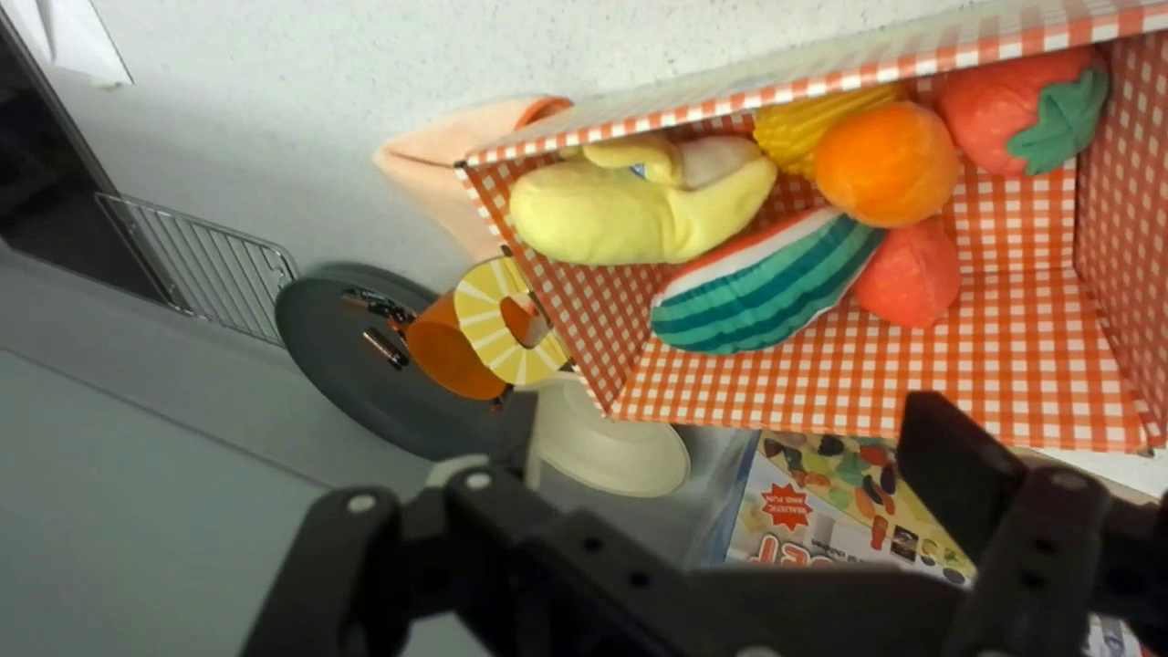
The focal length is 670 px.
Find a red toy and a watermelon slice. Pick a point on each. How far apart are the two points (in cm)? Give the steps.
Red toy: pixel (910, 275), depth ≈ 31.2 cm
Watermelon slice: pixel (767, 283), depth ≈ 30.5 cm
Offset across the image ≈ 6.8 cm
Depth offset = 31.2 - 30.5 = 0.7 cm
Straight-line distance = √(offset across the image² + depth offset²) = √(6.8² + 0.7²) = 6.8 cm
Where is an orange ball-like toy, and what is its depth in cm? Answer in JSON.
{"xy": [885, 164], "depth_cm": 25.7}
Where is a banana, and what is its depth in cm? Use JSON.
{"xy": [630, 204], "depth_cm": 29.9}
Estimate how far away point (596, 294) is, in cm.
38.0
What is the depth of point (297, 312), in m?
0.61
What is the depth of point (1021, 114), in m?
0.24
